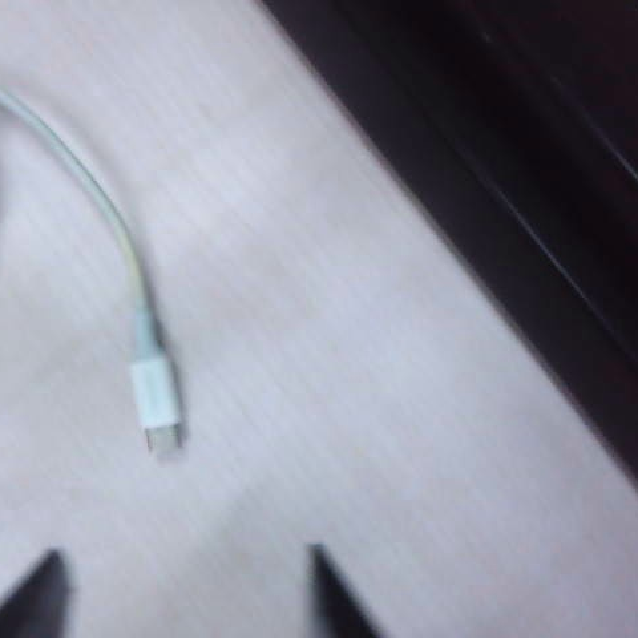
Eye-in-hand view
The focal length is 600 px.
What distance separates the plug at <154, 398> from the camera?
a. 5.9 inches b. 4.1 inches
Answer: a
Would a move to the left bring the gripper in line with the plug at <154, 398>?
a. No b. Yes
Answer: b
